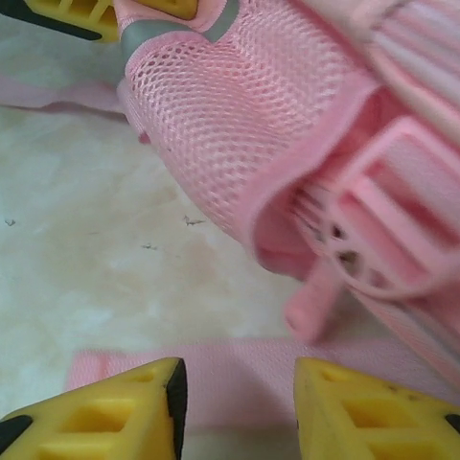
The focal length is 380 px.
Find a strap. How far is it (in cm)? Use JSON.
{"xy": [241, 378], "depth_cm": 12.1}
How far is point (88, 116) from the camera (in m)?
0.220
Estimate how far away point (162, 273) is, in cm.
14.8
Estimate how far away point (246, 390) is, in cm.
11.8
